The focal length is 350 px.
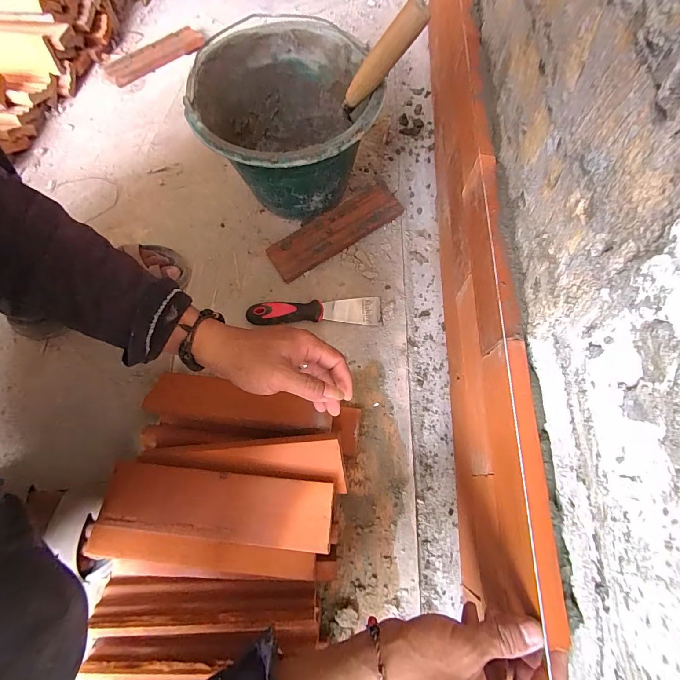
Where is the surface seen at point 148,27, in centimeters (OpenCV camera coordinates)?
(-44.9, -73.5, 81.2)

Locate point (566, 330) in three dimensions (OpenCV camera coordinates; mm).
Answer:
(179, -7, 274)

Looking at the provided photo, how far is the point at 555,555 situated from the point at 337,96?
65.3 cm

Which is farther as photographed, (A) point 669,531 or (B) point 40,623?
(A) point 669,531

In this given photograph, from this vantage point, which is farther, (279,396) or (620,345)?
(279,396)

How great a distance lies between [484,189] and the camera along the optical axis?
386mm

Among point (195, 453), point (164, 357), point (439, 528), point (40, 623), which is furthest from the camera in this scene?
point (164, 357)

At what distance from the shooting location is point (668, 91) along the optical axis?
18.6 cm

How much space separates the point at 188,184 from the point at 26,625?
648 mm

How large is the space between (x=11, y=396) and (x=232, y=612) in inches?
17.00

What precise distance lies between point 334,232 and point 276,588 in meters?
0.48

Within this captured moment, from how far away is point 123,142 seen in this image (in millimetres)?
671

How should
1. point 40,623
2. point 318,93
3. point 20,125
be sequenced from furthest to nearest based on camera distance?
point 20,125
point 318,93
point 40,623

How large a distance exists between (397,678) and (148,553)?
253mm

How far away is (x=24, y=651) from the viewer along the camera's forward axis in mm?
137

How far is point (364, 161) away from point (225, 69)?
260mm

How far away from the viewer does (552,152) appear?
0.961 ft

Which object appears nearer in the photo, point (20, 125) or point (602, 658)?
point (602, 658)

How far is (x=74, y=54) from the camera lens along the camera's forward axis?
2.362 feet

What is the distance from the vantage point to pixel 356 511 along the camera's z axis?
423mm

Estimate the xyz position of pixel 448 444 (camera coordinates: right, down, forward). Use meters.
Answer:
(0.145, 0.141, 0.464)

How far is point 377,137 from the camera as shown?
659 millimetres

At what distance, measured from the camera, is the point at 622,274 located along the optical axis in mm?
218
